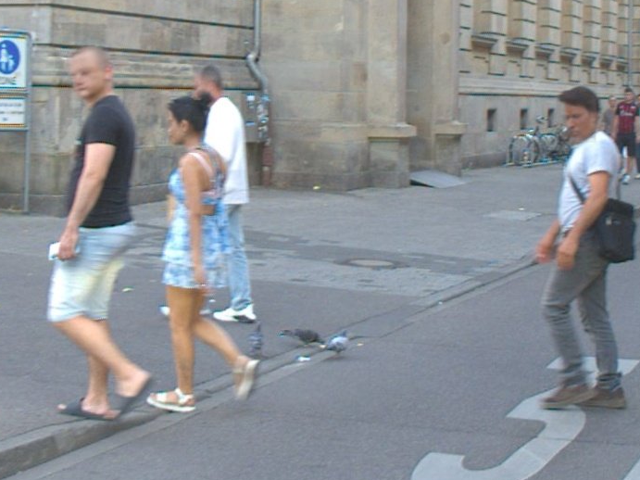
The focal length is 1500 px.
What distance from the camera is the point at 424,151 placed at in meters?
27.5

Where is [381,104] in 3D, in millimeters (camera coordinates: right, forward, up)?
(1003, 24477, 2118)

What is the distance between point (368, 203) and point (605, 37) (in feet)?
103

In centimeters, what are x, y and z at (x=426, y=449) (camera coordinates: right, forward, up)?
(50, 712, -93)

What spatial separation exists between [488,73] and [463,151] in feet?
23.3

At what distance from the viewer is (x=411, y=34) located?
90.1 ft

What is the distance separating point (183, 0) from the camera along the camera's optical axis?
21.2 meters

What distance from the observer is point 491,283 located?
47.1 feet

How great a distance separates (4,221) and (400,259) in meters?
4.51

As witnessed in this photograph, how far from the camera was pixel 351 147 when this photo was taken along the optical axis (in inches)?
926

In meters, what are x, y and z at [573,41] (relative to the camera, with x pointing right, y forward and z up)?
(7.55, 44.51, 5.63)

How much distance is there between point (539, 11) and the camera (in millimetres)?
41237

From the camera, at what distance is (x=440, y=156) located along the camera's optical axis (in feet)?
90.7

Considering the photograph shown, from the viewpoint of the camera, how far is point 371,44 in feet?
80.1

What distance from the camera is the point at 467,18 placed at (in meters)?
32.7
